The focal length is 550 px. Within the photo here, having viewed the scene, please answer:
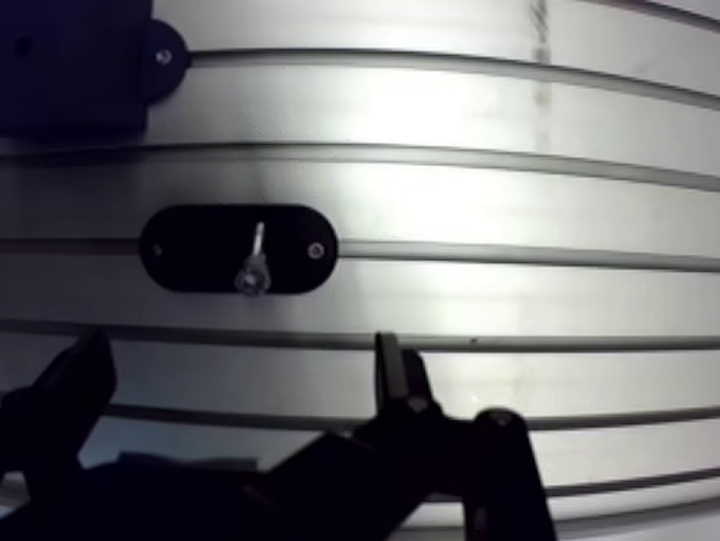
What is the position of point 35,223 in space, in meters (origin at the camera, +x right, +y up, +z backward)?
(-0.188, 0.028, -0.279)

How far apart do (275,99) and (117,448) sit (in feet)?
0.746

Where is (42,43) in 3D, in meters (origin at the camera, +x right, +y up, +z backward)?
(-0.137, 0.100, -0.195)

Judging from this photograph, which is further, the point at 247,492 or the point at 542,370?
the point at 542,370

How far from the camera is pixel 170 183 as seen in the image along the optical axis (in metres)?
0.279

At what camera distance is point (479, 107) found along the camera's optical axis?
0.274 metres

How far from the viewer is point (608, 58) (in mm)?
269

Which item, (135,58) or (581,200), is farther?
(581,200)

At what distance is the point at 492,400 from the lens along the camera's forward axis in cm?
30.3

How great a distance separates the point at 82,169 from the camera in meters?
0.276

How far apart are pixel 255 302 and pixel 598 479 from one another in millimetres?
244

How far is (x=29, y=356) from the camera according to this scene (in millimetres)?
294

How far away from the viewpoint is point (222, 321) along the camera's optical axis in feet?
0.958

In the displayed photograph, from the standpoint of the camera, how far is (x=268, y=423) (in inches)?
12.10

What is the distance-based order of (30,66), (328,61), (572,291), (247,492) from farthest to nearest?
(572,291) > (328,61) > (30,66) > (247,492)

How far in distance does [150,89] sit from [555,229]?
0.744 ft

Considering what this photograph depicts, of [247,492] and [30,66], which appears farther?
[30,66]

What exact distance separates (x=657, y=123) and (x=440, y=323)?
17.2 cm

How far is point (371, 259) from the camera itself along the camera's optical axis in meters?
0.288

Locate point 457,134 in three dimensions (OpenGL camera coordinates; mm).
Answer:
(51, 70, -276)

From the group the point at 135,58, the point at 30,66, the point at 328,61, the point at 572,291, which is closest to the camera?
the point at 30,66

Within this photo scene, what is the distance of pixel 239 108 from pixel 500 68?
13.9 cm

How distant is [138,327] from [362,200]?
0.475 feet
